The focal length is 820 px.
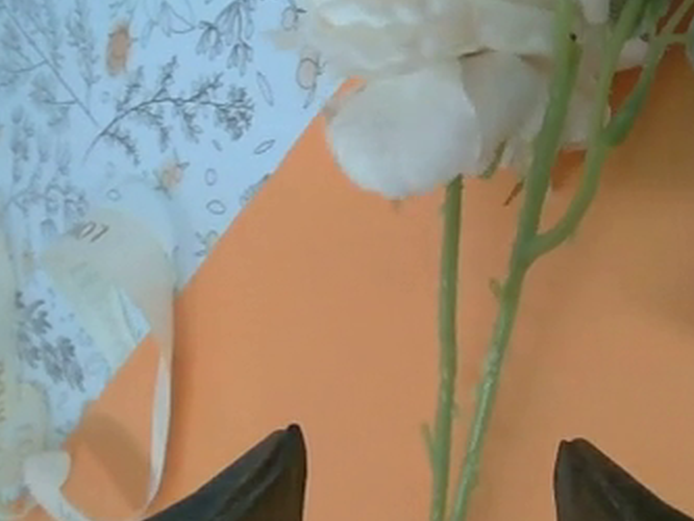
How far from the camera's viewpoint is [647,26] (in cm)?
15.3

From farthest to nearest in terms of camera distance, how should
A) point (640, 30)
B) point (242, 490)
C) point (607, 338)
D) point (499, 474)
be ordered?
1. point (499, 474)
2. point (607, 338)
3. point (640, 30)
4. point (242, 490)

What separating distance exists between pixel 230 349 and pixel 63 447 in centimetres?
15.8

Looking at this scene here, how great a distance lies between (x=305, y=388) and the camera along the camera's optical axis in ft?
0.845

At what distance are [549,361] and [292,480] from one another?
7.8 centimetres

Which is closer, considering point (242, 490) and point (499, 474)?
point (242, 490)

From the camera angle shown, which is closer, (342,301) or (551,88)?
(551,88)

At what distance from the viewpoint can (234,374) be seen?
0.289 meters

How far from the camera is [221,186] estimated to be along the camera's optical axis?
0.295 m

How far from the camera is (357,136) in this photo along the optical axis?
169mm

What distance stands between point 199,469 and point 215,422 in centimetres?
2.3

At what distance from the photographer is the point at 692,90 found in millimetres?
162

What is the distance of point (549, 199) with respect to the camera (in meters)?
0.186

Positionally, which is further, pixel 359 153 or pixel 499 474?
pixel 499 474

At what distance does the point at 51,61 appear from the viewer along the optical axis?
16.10 inches

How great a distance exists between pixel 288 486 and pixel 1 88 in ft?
1.283

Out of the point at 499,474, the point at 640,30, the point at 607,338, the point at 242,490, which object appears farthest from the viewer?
the point at 499,474

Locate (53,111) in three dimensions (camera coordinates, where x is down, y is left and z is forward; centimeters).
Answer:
(-6.8, 13.6, 40.8)

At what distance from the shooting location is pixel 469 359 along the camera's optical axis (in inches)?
8.10

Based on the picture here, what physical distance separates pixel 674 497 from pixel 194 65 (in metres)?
0.225

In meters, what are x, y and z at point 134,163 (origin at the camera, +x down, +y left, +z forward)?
(-0.038, 0.084, 0.344)

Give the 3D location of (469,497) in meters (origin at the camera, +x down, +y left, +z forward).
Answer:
(0.061, -0.031, 0.204)

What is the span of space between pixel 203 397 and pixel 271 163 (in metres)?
0.092
